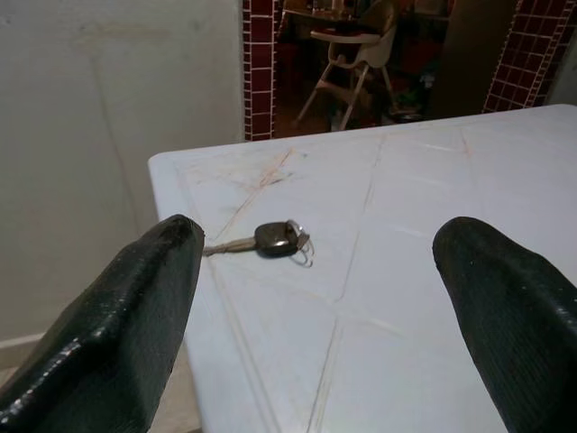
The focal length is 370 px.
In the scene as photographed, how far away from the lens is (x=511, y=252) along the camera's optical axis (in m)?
0.077

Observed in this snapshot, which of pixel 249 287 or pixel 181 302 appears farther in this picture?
pixel 249 287

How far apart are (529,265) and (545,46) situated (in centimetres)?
129.3

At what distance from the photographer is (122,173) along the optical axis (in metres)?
0.828

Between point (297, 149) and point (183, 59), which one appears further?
point (183, 59)

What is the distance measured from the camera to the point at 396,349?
0.713ft

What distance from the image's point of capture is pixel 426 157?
1.522 feet

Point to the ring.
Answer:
(300,249)

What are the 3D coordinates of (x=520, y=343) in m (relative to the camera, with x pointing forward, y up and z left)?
(0.068, -0.025, -0.044)

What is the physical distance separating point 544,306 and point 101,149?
868 millimetres

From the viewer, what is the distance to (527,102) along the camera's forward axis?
1111mm

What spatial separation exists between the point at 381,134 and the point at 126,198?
0.619 meters

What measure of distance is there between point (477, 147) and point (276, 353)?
0.432 m

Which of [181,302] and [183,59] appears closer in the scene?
[181,302]

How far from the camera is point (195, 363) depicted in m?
0.204

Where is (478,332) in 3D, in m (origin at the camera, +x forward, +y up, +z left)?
(0.081, -0.028, -0.043)

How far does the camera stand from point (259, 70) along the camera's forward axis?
78.7cm

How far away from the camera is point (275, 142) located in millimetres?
486
